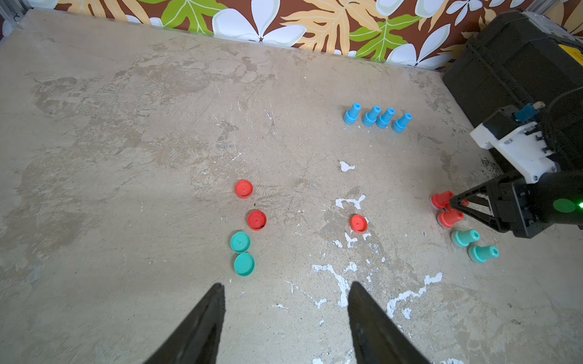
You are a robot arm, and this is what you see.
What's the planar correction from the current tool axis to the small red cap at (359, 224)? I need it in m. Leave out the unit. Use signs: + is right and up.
(0.113, -0.122)
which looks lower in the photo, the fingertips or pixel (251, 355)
pixel (251, 355)
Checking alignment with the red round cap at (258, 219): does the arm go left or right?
left
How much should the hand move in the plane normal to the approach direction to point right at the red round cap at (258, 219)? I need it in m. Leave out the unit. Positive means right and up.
(-0.044, -0.092)
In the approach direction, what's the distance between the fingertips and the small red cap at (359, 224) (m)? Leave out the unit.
0.200
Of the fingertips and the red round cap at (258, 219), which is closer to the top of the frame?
the red round cap at (258, 219)
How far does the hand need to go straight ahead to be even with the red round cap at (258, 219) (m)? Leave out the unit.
0.174
